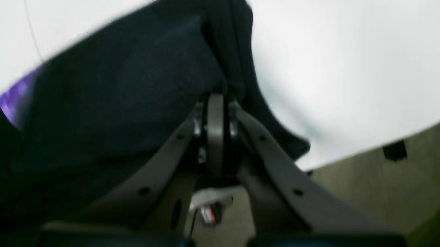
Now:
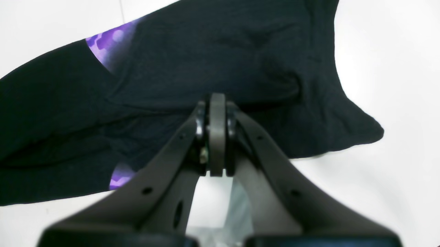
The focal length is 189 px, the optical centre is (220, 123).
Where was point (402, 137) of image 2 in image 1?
[322, 37]
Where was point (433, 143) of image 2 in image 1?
[352, 38]
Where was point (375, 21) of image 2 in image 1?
out of view
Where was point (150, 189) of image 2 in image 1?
on the gripper
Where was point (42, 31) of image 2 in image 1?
out of view
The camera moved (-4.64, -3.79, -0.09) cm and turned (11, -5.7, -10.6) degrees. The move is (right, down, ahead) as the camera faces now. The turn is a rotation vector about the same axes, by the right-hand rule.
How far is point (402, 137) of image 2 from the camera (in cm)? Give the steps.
Same point in image 1: (322, 37)
Lens distortion: small
Corrected for the turn = (322, 37) rotated by (-11, 5.7, 10.6) degrees = (352, 95)
Shift in x = 352 - 402 = -50 px
Pixels from centre = 352 - 220 = 132 px
Depth = (focal length * move right - pixels from centre * move ahead) / shift = (189 * (-4.64) - 132 * (-0.09)) / (-50) = (-876.96 - (-11.88)) / (-50) = -865.08 / (-50) = 17.3 cm
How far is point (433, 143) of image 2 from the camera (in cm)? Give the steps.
Same point in image 1: (352, 38)
Lens distortion: too large to triangulate
Depth ≈ 16.3 cm
